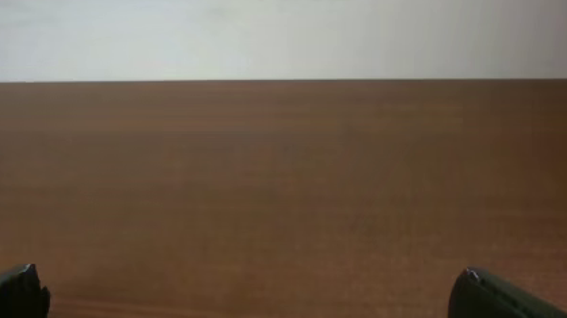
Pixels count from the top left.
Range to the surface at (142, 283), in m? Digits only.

0.317

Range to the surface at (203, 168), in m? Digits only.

0.439

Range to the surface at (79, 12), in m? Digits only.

0.566

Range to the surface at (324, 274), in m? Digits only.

0.329

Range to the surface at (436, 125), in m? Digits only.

0.518

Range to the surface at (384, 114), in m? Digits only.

0.540

